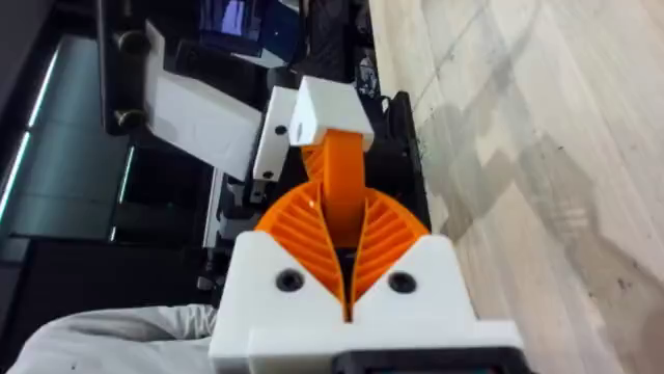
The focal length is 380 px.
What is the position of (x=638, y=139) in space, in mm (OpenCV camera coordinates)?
(167, -23, 209)

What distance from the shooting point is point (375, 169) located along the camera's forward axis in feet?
1.35

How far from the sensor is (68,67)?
3.46 meters

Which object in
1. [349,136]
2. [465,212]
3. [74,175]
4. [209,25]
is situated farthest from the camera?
[74,175]

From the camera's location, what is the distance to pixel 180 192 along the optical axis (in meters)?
3.48

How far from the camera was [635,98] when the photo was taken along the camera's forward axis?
213 mm

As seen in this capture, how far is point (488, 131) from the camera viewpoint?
0.33 m

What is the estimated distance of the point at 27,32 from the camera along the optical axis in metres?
3.13

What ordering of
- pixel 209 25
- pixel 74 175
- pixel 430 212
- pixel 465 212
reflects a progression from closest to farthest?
pixel 465 212
pixel 430 212
pixel 209 25
pixel 74 175

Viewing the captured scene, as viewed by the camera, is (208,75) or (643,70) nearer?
(643,70)

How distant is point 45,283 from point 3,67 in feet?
8.56

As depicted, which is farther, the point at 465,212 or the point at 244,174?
the point at 465,212

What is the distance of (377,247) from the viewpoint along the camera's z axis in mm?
162

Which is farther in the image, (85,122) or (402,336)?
(85,122)

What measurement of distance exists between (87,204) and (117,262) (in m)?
2.19

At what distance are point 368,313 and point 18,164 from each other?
407.7cm

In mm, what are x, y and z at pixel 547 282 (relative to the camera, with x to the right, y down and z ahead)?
(140, 67, 252)

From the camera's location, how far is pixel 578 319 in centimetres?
22.8

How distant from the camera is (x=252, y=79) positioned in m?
0.33

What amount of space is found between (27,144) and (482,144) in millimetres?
4013

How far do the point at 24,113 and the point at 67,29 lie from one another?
813 mm

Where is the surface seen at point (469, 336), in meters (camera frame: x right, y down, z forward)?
(0.038, 0.044, 0.107)

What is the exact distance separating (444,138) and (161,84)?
0.881 ft
